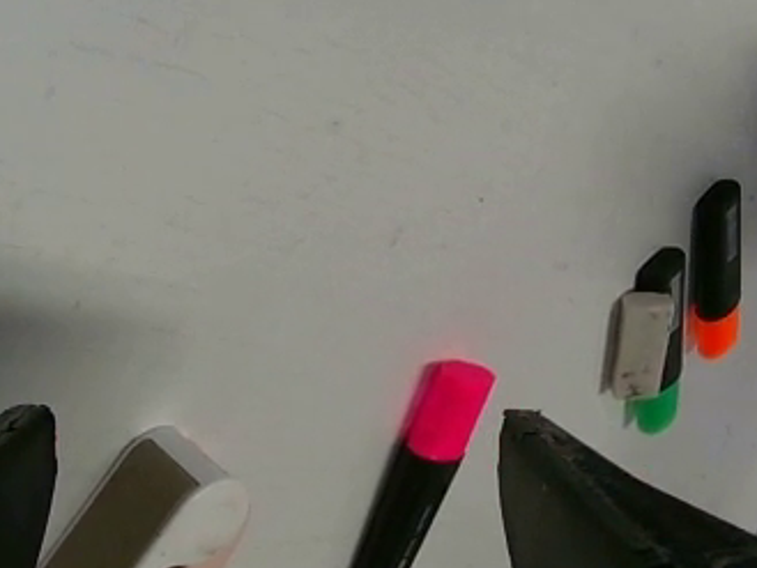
What is the current distance between the fingertips and the pink-red-capped highlighter at x=452, y=396, in millimetres? approx. 173mm
Along the line the hand is pointing, how far ahead of the fingertips does the orange-capped highlighter at x=719, y=212 lie, in millimetres? approx. 217mm
Could you work out how far sideways the hand needs to shift to line up with the orange-capped highlighter at x=719, y=212, in millimetres? 191mm to the right
